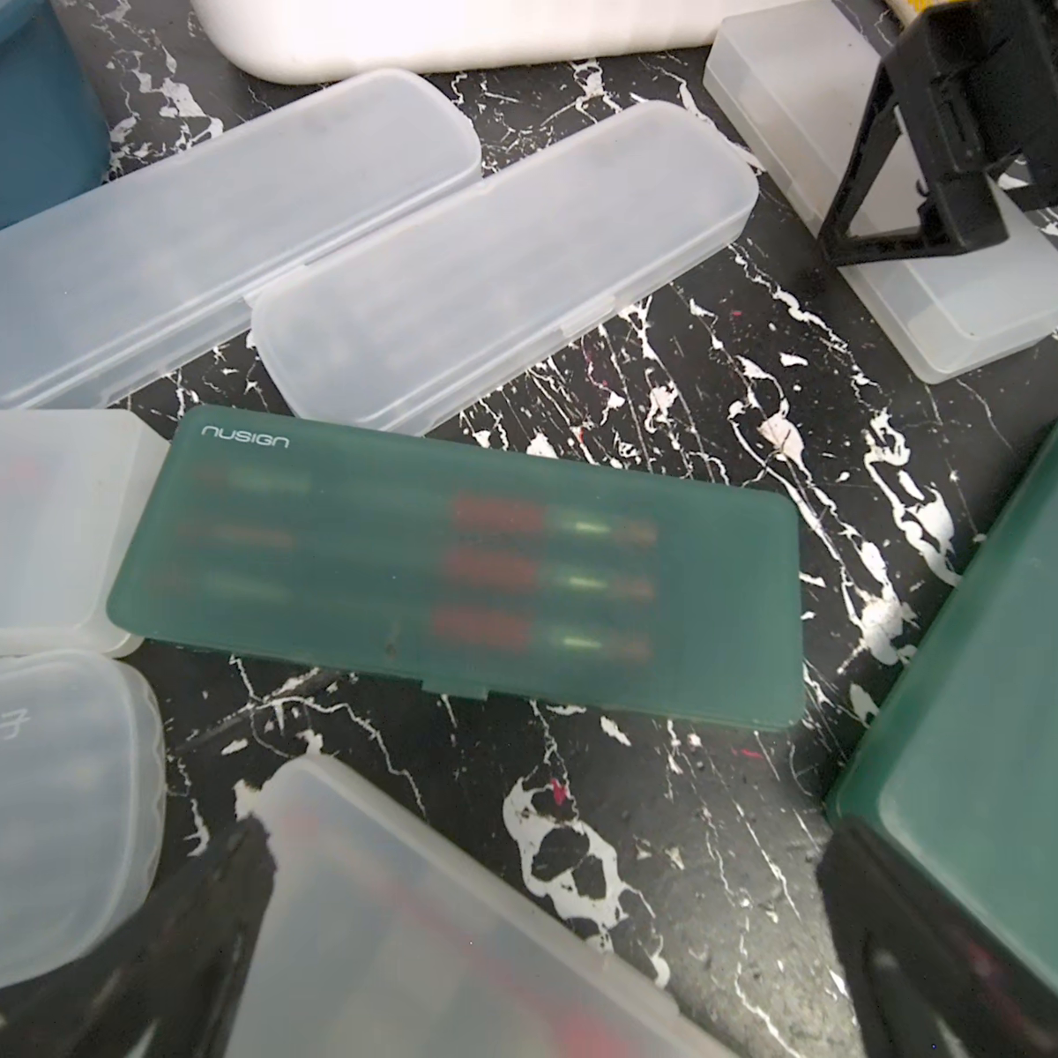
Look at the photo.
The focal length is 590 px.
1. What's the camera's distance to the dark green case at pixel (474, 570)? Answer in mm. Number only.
178
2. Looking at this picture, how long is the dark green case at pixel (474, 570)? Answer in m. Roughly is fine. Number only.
0.20
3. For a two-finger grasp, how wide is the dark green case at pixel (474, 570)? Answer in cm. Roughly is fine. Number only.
7
